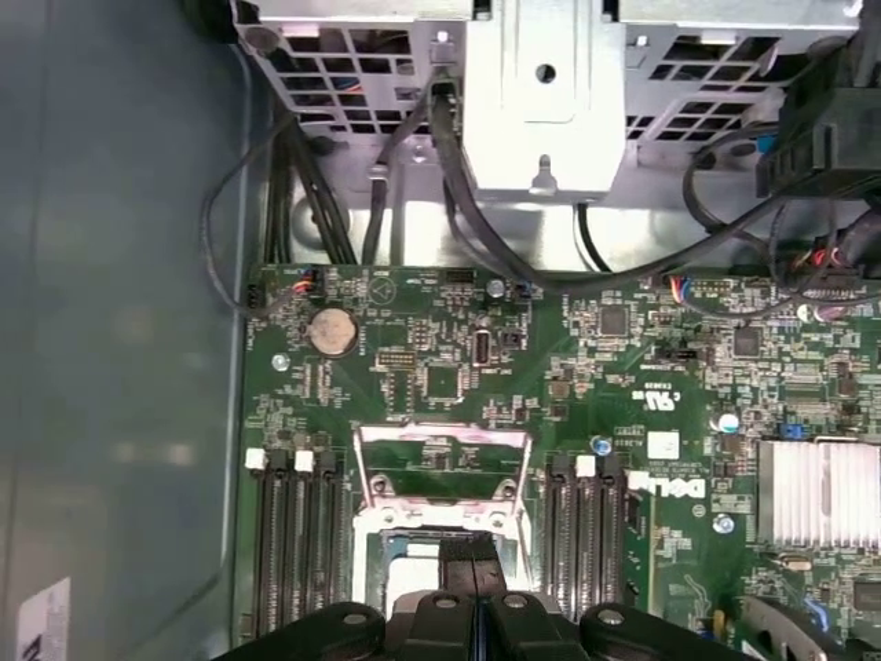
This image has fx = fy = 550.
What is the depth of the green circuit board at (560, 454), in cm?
23.3
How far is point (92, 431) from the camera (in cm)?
14.5
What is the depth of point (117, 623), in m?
0.159
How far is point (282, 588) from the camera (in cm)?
23.5
